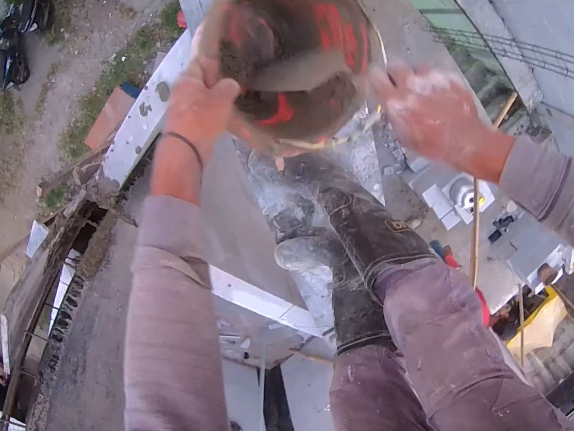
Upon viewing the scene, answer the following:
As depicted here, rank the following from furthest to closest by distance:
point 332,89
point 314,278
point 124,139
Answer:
1. point 314,278
2. point 124,139
3. point 332,89

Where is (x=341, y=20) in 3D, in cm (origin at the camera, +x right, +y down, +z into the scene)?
(7.8, -31.9, 44.1)

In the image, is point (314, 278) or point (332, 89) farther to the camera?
point (314, 278)

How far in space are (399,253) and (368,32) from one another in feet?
1.158

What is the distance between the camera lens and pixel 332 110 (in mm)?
507

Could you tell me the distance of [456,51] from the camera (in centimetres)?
338.5

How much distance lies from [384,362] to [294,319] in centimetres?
57.9

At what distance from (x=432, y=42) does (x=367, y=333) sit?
268.4cm

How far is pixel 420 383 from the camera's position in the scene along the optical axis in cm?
32.2

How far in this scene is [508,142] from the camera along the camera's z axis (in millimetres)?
253

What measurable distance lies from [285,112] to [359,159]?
0.272 metres

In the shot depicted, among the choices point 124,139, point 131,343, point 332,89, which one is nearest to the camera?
point 131,343

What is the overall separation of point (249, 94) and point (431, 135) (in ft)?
1.240

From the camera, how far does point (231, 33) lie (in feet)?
1.671

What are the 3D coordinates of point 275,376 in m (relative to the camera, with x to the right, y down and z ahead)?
(-0.207, 2.189, 3.957)

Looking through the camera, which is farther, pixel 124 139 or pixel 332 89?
pixel 124 139

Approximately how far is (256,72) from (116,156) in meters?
0.396

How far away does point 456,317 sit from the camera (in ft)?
1.155

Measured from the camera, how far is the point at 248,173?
71.1 cm

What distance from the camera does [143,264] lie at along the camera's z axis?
0.249 meters

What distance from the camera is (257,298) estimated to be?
3.254ft

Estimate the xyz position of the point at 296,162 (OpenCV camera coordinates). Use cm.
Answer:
(2.0, -11.1, 65.7)
